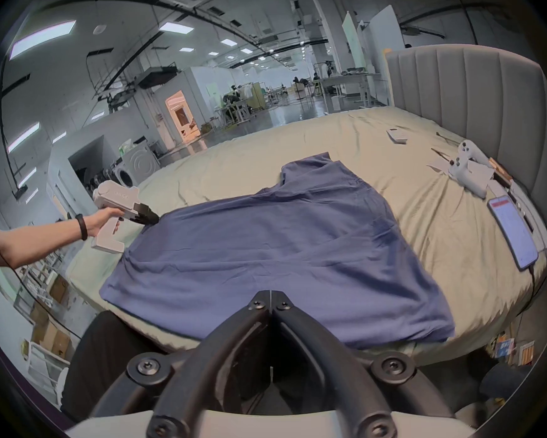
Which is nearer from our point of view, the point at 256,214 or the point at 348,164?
the point at 256,214

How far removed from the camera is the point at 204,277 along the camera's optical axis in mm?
277

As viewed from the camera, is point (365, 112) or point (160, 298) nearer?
point (160, 298)

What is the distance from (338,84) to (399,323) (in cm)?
338.7

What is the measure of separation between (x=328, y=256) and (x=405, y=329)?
13.9cm

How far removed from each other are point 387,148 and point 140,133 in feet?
29.94

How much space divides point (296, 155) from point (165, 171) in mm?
1048

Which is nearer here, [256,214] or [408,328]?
[408,328]

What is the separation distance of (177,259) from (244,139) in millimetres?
843

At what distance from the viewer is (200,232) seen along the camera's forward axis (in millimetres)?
383

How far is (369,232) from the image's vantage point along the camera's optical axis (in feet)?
0.79

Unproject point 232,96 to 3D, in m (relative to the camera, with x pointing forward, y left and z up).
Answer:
(5.702, 1.555, 4.704)

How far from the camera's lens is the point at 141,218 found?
17.57 inches

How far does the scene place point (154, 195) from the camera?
75.0 cm

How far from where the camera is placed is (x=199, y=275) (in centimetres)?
28.5

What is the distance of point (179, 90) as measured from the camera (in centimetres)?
555.8

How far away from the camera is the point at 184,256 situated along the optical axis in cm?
33.8

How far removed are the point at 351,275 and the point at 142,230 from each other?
1.967 feet

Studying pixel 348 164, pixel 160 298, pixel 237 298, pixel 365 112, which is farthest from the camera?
pixel 365 112

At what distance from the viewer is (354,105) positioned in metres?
3.32

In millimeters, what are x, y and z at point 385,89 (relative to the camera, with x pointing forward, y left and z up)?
(2352, -2147, 2452)

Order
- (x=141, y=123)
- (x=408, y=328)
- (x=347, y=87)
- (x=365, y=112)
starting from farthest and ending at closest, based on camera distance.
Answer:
(x=141, y=123), (x=347, y=87), (x=365, y=112), (x=408, y=328)

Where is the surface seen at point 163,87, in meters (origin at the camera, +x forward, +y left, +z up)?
(5.401, 4.809, 5.772)
